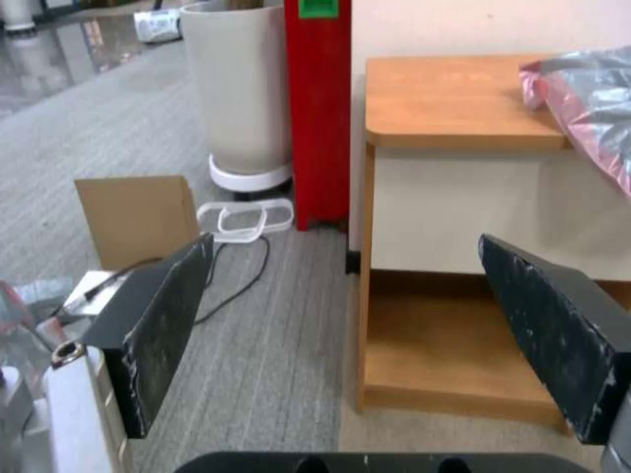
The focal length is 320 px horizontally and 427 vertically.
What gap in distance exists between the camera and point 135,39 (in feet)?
12.351

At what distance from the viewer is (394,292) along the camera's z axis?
0.748 m

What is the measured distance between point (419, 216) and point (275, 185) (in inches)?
30.12

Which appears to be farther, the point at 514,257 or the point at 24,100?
the point at 24,100

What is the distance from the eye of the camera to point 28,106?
2.170 meters

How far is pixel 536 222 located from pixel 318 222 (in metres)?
0.713

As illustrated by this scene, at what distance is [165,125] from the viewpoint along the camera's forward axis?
1785 millimetres

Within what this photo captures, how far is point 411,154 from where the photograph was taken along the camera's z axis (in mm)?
392

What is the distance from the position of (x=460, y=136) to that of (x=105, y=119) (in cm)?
213.9

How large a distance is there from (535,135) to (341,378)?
492mm

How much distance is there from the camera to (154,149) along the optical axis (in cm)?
157.5

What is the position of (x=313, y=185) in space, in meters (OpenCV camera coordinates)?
(-0.006, -0.116, 0.994)

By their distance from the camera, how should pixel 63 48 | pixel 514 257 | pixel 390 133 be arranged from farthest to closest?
pixel 63 48
pixel 390 133
pixel 514 257

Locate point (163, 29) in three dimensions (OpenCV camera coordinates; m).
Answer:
(-1.671, -1.701, 3.508)

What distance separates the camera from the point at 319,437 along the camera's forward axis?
60.3cm

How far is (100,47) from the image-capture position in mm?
3483

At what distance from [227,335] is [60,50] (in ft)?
13.329

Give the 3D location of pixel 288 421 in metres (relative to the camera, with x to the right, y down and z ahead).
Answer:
(-0.052, 0.273, 0.626)

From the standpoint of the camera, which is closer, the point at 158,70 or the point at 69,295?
the point at 69,295

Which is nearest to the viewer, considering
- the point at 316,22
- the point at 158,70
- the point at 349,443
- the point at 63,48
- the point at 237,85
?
the point at 349,443

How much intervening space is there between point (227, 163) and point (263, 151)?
0.134 m

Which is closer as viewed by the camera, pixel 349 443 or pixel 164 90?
pixel 349 443

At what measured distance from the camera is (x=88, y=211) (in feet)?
2.923
